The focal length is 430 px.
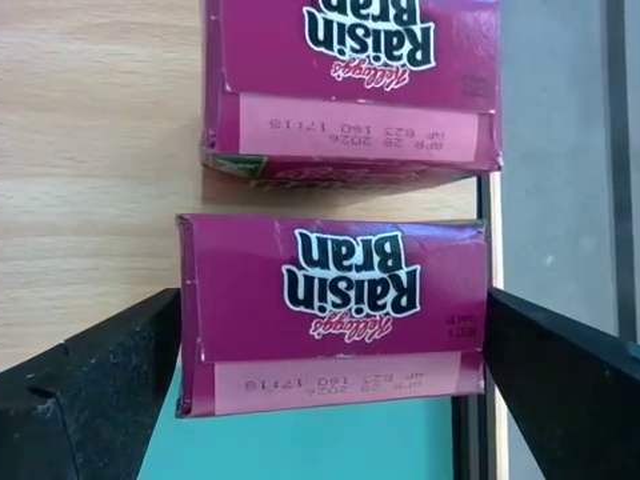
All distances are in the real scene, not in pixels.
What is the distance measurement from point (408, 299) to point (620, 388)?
0.042 m

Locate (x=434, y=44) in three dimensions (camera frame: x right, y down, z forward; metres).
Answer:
(0.026, -0.045, 0.101)

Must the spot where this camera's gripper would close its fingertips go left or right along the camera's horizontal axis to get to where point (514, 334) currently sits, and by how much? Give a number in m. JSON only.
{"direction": "right", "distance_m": 0.035}

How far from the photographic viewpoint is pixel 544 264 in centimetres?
136.4

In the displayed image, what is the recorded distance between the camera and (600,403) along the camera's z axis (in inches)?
2.77

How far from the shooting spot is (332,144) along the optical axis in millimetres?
94

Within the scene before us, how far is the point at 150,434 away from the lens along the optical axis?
0.087 metres

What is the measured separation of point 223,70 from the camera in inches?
3.42

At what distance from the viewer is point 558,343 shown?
0.260 ft

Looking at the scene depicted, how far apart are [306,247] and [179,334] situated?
37mm

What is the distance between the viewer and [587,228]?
1407 mm

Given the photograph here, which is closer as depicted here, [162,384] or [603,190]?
[162,384]

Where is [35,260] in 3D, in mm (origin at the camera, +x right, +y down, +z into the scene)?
(-128, 9, 188)

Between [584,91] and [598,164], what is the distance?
0.239 m

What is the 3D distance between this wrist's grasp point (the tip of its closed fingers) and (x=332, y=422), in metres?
0.189

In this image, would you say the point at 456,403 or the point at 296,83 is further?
the point at 456,403

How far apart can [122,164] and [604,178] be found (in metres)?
1.602

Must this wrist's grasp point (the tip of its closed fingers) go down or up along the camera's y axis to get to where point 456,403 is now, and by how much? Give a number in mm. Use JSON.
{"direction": "down", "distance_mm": 90}

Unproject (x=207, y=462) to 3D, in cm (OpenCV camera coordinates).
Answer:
(-6.7, 13.1, 25.1)

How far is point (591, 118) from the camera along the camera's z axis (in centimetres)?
142.2

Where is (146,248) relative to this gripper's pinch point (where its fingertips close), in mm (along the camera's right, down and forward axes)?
(-88, -15, 91)

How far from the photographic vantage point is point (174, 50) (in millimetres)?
205

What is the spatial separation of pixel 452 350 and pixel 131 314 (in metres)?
0.072

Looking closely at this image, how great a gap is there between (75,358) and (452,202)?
216 millimetres

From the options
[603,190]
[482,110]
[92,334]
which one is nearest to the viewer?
[92,334]

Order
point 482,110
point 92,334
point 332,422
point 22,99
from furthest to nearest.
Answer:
point 332,422
point 22,99
point 482,110
point 92,334

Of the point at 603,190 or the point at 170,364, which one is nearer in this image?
the point at 170,364
